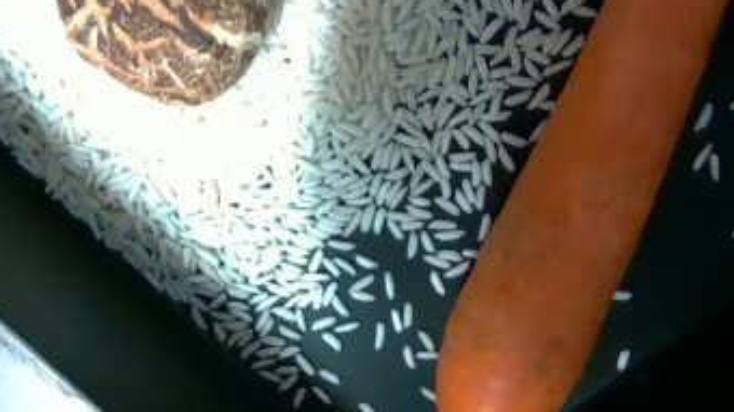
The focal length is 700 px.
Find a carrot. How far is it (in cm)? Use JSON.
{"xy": [566, 231], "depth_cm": 14.1}
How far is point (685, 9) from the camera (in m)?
0.14
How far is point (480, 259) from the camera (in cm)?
15.6
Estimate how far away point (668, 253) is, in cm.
16.8
